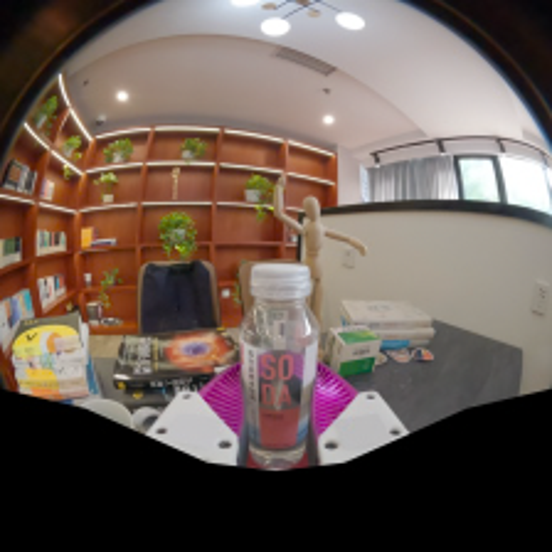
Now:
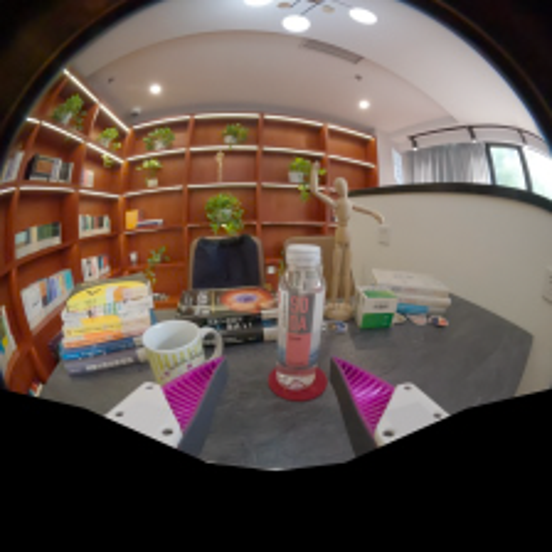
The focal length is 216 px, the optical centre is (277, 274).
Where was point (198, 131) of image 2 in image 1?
[156, 145]
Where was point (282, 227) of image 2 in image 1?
[237, 248]
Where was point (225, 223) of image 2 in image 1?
[178, 244]
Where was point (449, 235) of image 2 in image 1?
[424, 255]
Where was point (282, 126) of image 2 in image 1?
[241, 142]
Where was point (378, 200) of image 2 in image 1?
[344, 221]
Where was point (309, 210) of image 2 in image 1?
[265, 230]
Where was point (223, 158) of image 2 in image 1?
[178, 175]
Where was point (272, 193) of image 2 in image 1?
[227, 212]
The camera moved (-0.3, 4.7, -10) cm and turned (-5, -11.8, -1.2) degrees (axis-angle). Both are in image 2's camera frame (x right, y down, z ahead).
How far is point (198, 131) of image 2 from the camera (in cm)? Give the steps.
Match in image 1: (156, 145)
Lens distortion: too large to triangulate
Depth by eye ≈ 207.3 cm
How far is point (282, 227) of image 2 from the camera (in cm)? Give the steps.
Match in image 1: (237, 248)
Lens distortion: small
Corrected for the turn = (237, 248) rotated by (5, 11.8, 1.2) degrees = (282, 229)
Shift in y = 229 - 227 = 2 px, too small to triangulate
Depth by eye ≈ 261.6 cm
